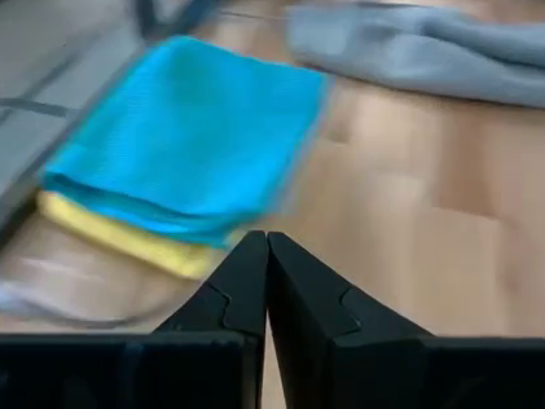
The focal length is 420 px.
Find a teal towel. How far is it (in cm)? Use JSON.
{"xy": [175, 161], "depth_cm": 25.0}
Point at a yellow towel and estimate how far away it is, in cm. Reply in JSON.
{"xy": [187, 259], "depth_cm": 23.1}
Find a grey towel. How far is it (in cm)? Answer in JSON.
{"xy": [408, 47], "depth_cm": 35.8}
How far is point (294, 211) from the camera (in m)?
0.260
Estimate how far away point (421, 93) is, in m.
0.342
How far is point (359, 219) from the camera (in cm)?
25.4
